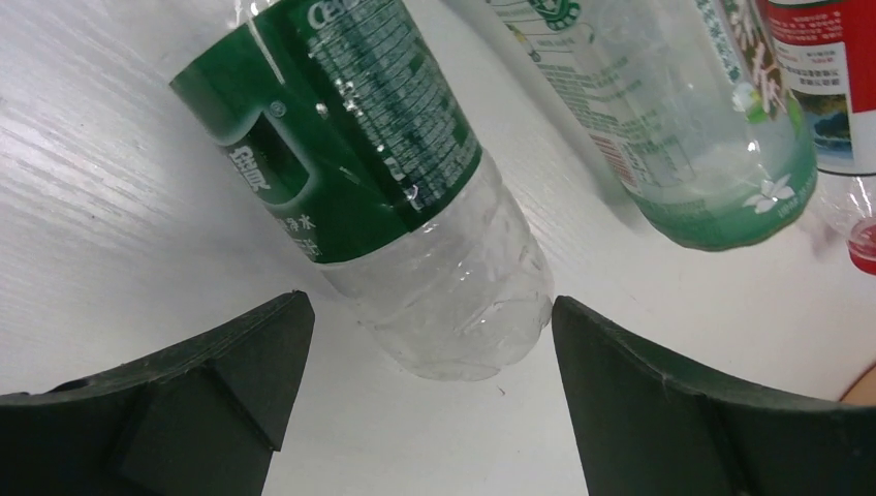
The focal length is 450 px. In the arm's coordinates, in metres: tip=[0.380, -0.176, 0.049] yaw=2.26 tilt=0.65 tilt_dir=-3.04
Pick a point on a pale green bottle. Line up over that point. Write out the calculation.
Pale green bottle: pixel (673, 124)
Spot straight below the gripper: (429, 302)
Gap right in the picture ≈ 0.075 m
Gap up in the picture ≈ 0.057 m
Picture right, in the arm's axes = (cos(yaw), sin(yaw)) = (cos(2.26), sin(2.26)) = (-0.636, 0.772)
Picture up, in the arm's axes = (-sin(yaw), cos(yaw)) = (-0.772, -0.636)
Move = gap right · picture right + gap up · picture up = 0.075 · (-0.636, 0.772) + 0.057 · (-0.772, -0.636) = (-0.092, 0.022) m
New position = tip + move = (0.380, -0.176) + (-0.092, 0.022) = (0.288, -0.154) m
Distance to move = √((-0.092)² + 0.022²) = 0.095 m
Lined up before moving (within 0.02 m)? 0.095 ≥ 0.02, so no
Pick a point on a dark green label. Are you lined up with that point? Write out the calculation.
Dark green label: pixel (352, 135)
Spot straight below the gripper: (429, 302)
Gap right in the picture ≈ -0.026 m
Gap up in the picture ≈ 0.058 m
Picture right, in the arm's axes = (cos(yaw), sin(yaw)) = (cos(2.26), sin(2.26)) = (-0.636, 0.772)
Picture up, in the arm's axes = (-sin(yaw), cos(yaw)) = (-0.772, -0.636)
Move = gap right · picture right + gap up · picture up = -0.026 · (-0.636, 0.772) + 0.058 · (-0.772, -0.636) = (-0.028, -0.057) m
New position = tip + move = (0.380, -0.176) + (-0.028, -0.057) = (0.352, -0.233) m
Distance to move = √((-0.028)² + (-0.057)²) = 0.064 m
Lined up (within 0.02 m)? 0.064 ≥ 0.02, so no
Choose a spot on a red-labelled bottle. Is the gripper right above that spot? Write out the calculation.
Red-labelled bottle: pixel (827, 72)
Spot straight below the gripper: (429, 302)
Gap right in the picture ≈ 0.176 m
Gap up in the picture ≈ 0.074 m
Picture right, in the arm's axes = (cos(yaw), sin(yaw)) = (cos(2.26), sin(2.26)) = (-0.636, 0.772)
Picture up, in the arm's axes = (-sin(yaw), cos(yaw)) = (-0.772, -0.636)
Move = gap right · picture right + gap up · picture up = 0.176 · (-0.636, 0.772) + 0.074 · (-0.772, -0.636) = (-0.169, 0.089) m
New position = tip + move = (0.380, -0.176) + (-0.169, 0.089) = (0.211, -0.087) m
Distance to move = √((-0.169)² + 0.089²) = 0.191 m
Lined up (within 0.02 m)? 0.191 ≥ 0.02, so no
